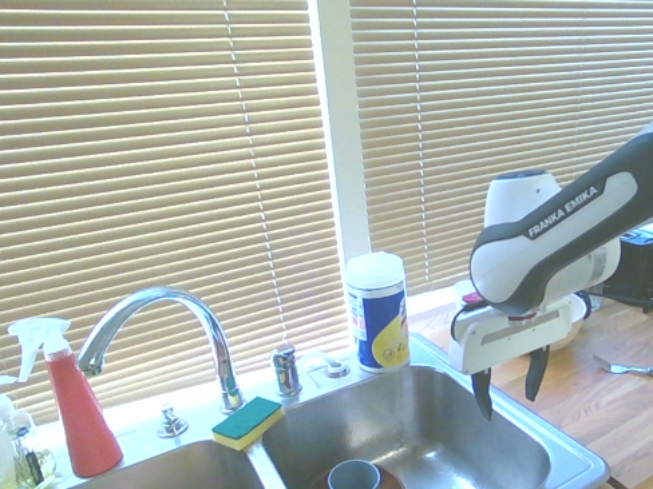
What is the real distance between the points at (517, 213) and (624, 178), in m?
0.21
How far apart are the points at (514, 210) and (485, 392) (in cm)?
26.3
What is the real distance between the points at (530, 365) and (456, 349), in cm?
15.8
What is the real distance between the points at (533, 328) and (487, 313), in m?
0.08
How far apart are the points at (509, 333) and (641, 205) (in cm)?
32.6
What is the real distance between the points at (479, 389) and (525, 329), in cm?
10.7
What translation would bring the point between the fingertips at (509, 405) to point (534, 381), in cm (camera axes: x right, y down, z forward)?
3.8, -3.7, -0.3
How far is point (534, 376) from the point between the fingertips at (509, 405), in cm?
5.9
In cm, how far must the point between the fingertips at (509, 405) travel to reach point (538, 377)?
6.1
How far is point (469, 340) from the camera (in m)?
0.68
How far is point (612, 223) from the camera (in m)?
0.44
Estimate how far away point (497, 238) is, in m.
0.54
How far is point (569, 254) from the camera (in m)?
0.48
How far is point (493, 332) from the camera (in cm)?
70.2
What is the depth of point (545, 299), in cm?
55.6
